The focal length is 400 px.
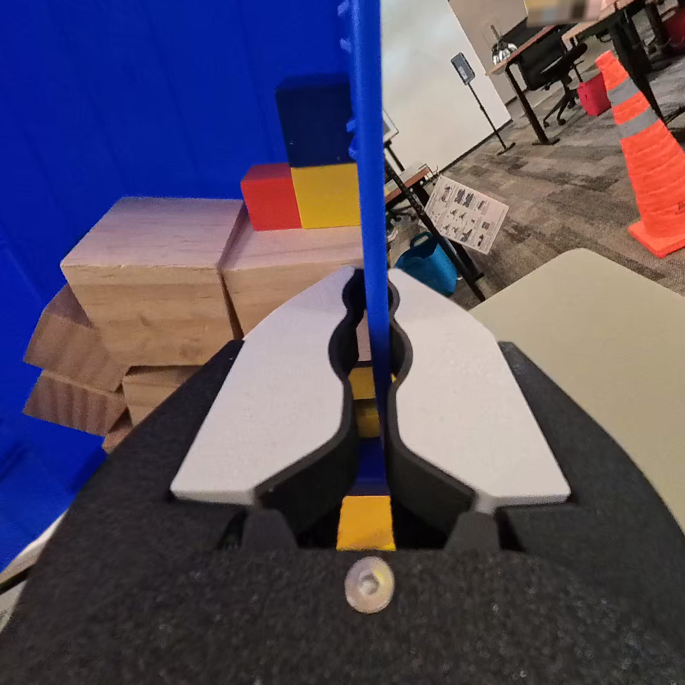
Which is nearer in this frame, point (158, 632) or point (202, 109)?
point (158, 632)

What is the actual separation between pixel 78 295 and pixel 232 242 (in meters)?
0.056

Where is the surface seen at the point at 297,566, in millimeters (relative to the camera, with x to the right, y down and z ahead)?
(-5, 28, 54)

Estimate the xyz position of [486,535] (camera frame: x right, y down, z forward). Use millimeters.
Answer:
(21, 27, 59)

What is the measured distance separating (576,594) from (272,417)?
0.053 m

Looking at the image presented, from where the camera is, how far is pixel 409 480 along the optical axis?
0.073 meters

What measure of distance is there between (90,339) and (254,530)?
0.478 feet

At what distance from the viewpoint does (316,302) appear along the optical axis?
10.8 cm

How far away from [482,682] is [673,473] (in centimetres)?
22.1

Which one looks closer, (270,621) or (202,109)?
(270,621)

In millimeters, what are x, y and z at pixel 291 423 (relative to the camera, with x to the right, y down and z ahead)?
(-9, 14, 77)

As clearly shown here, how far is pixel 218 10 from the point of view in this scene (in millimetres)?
143

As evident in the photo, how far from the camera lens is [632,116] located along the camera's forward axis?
4.033 feet

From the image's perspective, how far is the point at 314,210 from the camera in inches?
6.04

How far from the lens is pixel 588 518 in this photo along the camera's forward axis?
0.060m

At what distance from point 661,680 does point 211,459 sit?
6.4 centimetres

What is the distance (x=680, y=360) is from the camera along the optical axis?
24.1 centimetres

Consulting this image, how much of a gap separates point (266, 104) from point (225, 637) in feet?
0.562

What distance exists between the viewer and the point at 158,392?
0.172 metres

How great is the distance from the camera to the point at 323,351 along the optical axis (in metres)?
0.092
